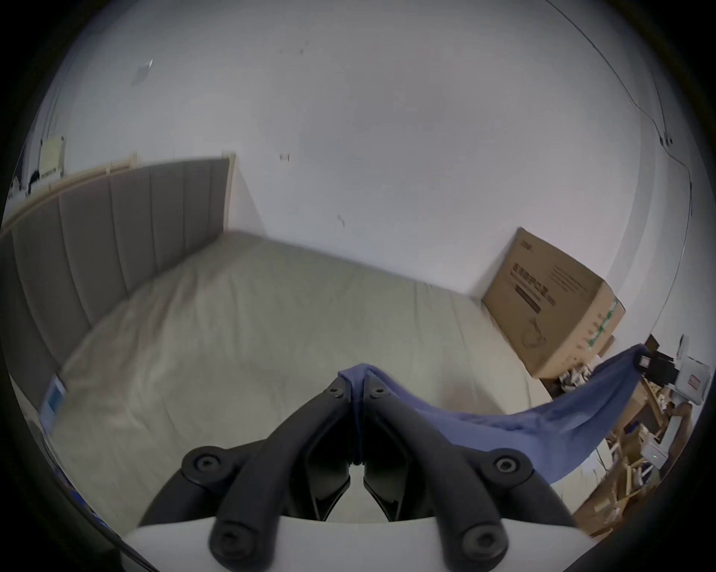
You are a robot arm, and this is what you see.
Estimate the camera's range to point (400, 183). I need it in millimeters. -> 864 mm
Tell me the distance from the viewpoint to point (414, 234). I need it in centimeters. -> 98.4 cm
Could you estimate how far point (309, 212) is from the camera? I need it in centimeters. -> 93.7 cm
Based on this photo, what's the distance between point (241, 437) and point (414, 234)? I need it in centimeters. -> 100.2 cm
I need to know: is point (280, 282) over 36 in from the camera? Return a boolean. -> false
